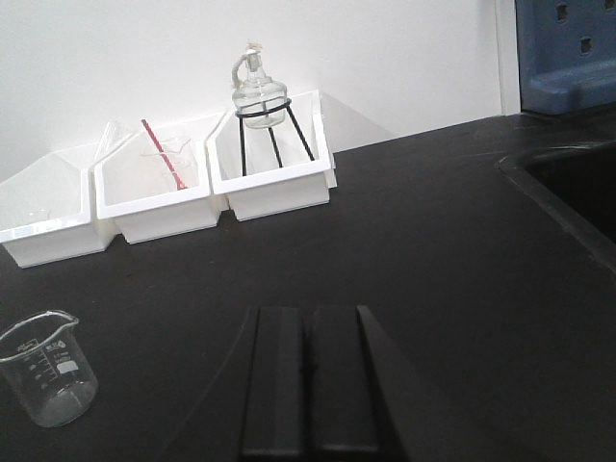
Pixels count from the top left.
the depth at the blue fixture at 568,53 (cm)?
71.8 centimetres
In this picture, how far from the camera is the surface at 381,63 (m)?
0.756 metres
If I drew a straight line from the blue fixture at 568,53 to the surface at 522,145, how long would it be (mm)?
195 millimetres
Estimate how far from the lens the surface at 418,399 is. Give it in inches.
3.0 inches
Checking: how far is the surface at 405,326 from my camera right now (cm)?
37.8 centimetres
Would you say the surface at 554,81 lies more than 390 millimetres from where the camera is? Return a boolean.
True
